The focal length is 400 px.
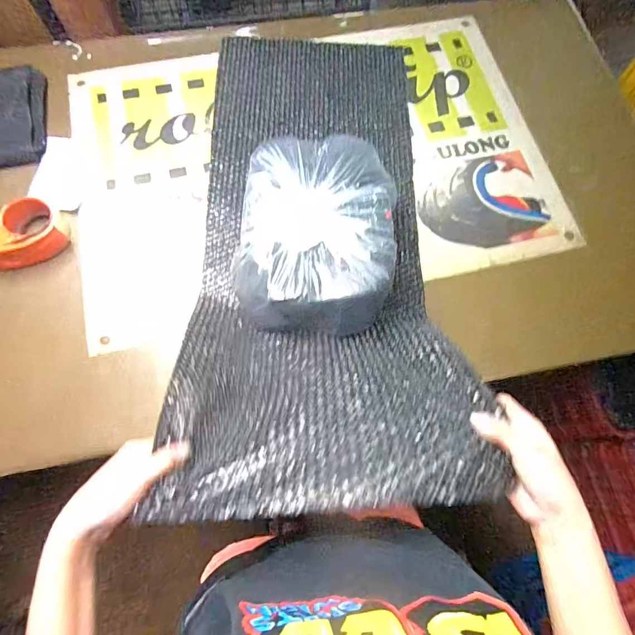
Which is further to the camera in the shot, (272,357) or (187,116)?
(187,116)

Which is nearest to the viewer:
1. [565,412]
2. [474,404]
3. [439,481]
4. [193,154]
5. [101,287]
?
[439,481]

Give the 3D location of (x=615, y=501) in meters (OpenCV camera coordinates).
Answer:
(0.809, 0.501, 1.085)

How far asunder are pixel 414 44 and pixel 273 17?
0.374 m

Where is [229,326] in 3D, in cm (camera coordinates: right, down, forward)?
(-13.6, 1.4, 61.9)

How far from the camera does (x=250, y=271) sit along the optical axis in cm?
55.9

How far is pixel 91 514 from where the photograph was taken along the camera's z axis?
13.86 inches

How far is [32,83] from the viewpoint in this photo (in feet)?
2.571

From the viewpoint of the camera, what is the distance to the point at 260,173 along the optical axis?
586 mm

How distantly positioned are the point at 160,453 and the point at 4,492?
4.341ft

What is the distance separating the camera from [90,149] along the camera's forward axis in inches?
30.39

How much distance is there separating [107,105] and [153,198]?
0.242 metres

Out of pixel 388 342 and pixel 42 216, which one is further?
pixel 42 216

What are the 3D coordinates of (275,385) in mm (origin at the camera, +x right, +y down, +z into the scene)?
(-52, 85, 499)

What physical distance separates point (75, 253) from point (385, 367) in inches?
22.91

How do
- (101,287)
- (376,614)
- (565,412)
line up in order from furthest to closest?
(565,412)
(101,287)
(376,614)

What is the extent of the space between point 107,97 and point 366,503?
897 mm

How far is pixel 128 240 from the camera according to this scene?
28.12 inches

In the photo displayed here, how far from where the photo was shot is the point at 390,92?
840 mm

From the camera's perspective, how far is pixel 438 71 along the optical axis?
86.6 centimetres

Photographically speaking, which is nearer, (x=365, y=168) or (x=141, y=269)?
(x=365, y=168)

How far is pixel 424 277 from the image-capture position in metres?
0.714

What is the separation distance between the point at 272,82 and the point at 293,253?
1.597 ft
